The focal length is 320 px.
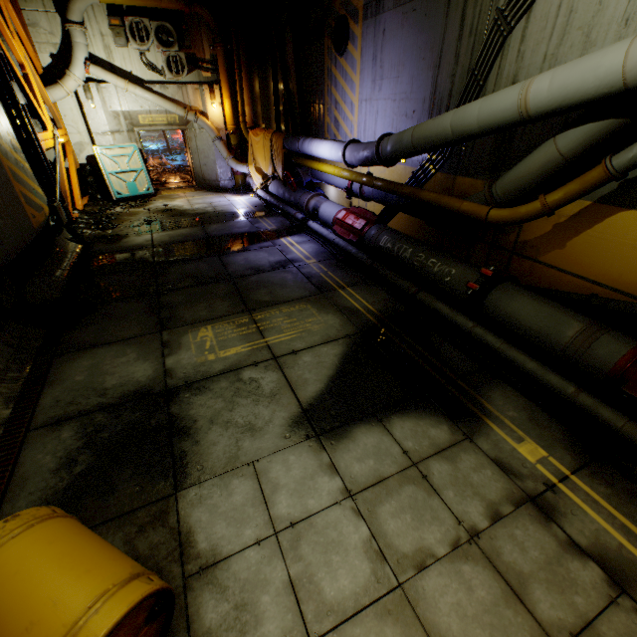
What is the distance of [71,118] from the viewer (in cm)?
1223

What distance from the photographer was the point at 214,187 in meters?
15.3

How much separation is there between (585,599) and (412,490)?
1357 mm

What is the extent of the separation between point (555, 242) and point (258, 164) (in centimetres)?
1181

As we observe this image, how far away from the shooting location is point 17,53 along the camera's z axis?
916cm

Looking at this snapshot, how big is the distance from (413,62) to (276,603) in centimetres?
894

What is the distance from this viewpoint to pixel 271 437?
3.57m

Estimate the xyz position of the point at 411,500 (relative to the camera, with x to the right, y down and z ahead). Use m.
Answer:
(0.87, 1.70, 2.98)

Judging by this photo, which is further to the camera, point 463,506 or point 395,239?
point 395,239

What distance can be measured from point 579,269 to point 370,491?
14.9 feet

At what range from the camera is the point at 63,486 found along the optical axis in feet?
10.3

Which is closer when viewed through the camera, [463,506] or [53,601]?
[53,601]

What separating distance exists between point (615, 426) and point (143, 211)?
1393 cm

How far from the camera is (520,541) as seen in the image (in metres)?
2.68

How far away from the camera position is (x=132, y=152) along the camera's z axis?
1304 cm

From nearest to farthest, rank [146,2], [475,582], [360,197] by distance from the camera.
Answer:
[475,582] < [360,197] < [146,2]

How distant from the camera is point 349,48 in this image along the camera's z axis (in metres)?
8.45

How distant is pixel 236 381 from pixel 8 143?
7.61 meters

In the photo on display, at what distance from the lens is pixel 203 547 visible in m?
2.67

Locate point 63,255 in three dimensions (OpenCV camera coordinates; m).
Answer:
(-6.37, -1.58, 7.94)

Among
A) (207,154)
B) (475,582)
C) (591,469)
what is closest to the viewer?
(475,582)

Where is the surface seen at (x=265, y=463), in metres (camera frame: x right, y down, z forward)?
(-0.55, 1.51, 3.31)

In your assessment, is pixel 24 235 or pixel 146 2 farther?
pixel 146 2
